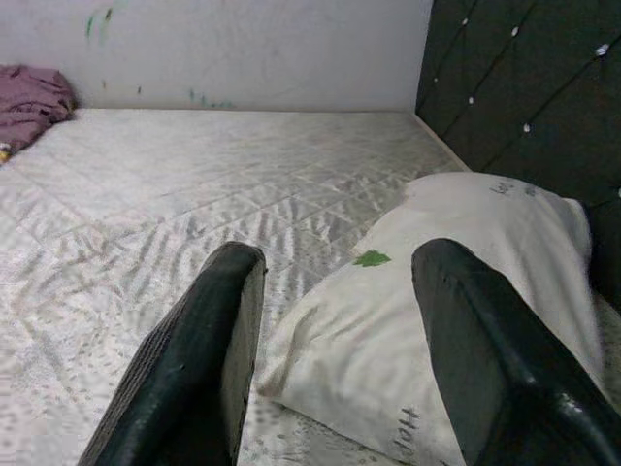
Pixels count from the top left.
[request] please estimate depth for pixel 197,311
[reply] Roughly 3in.
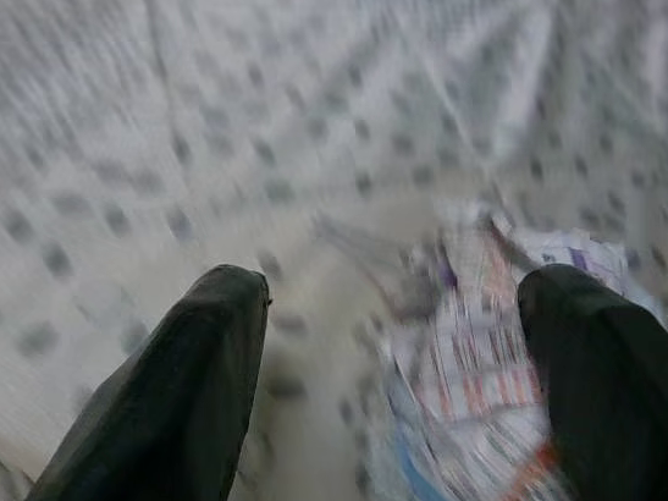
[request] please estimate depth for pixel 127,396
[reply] Roughly 2in.
